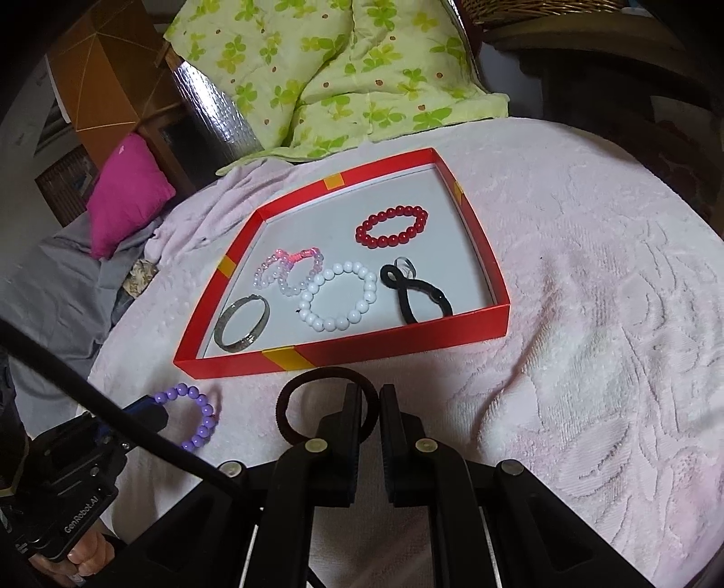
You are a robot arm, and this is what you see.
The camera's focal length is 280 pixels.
<question>how far the spot at (318, 317) from the spot at (166, 220)
I need it in cm. Answer in a sentence.</question>
<answer>The spot at (318, 317) and the spot at (166, 220) are 74.3 cm apart.</answer>
<question>Check whether the distance from the camera to the pale pink embossed towel-like cover @ (588, 317) is below 7.2 cm.</question>
<answer>no</answer>
<question>Estimate, in the real 3D scene, the distance from the spot at (305, 96) to the spot at (311, 324). I need it in cm. Answer in a sentence.</question>
<answer>The distance of the spot at (305, 96) from the spot at (311, 324) is about 80.4 cm.</answer>
<question>Is the spot at (166, 220) more remote from the camera than the spot at (500, 300)?</question>
<answer>yes</answer>
<question>Measure the straight-line distance from the pale pink embossed towel-like cover @ (588, 317) to the spot at (500, 300). I need it in cm. Answer in a sentence.</question>
<answer>The pale pink embossed towel-like cover @ (588, 317) and the spot at (500, 300) are 6.6 cm apart.</answer>
<question>Along the viewing direction, how far away is the spot at (305, 96)? I need it in cm. Answer in a sentence.</question>
<answer>The spot at (305, 96) has a depth from the camera of 62.3 cm.</answer>
